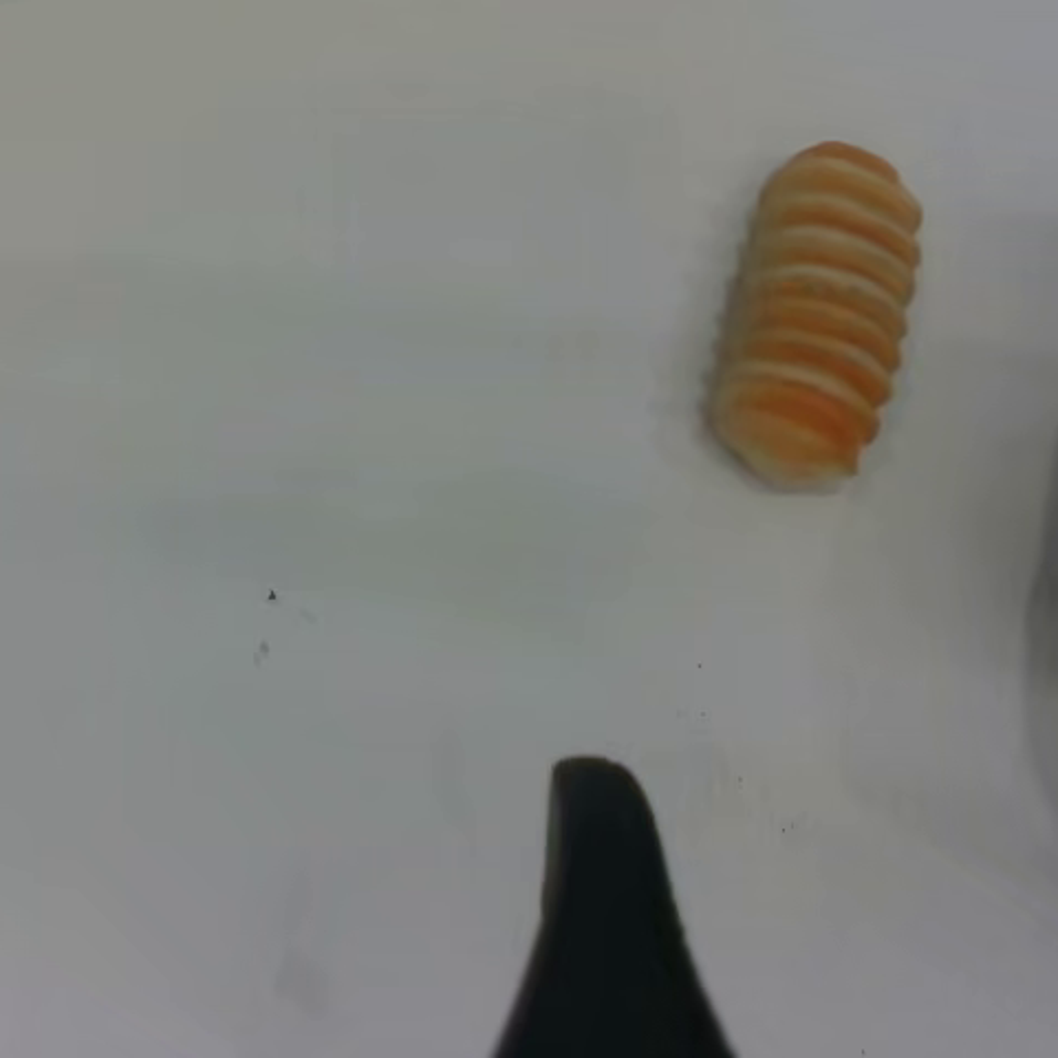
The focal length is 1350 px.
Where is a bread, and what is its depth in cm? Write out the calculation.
Location: (816, 320)
Endpoints: (735, 297), (902, 336)
Size in pixels = √((902 − 735)² + (336 − 297)²) = 171 px
True size ≈ 6.2 cm
Distance from the camera = focal length × true size / size in pixels = 1350 × 6.2 / 171 = 48.9 cm
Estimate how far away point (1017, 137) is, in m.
0.576
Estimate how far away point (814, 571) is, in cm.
49.4
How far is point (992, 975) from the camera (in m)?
0.434
